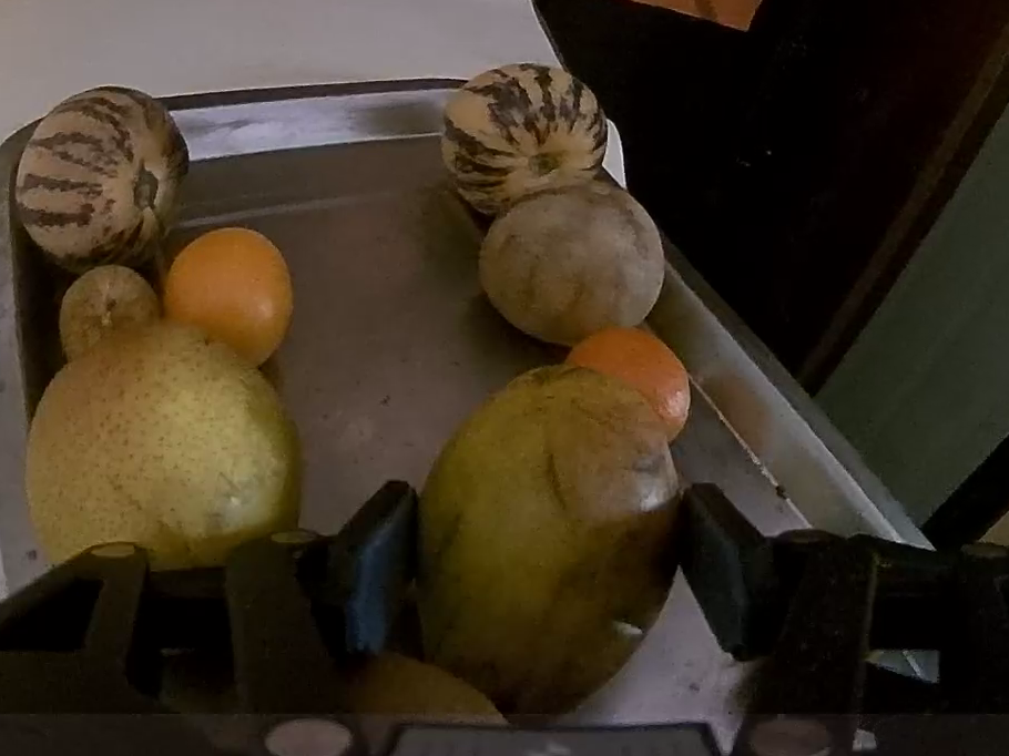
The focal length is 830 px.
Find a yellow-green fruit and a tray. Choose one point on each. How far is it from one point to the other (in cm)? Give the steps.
Yellow-green fruit: at (551, 497), depth ≈ 13.5 cm
Tray: at (397, 341), depth ≈ 22.5 cm
Gap in the image plane ≈ 4.7 cm
Depth gap = 22.5 − 13.5 = 9.0 cm
Total distance = √(gap in the image plane² + depth gap²) = √(4.7² + 9.0²) = 10.2 cm
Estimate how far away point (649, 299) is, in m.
0.232
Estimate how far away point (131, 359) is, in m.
0.128
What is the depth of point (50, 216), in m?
0.183
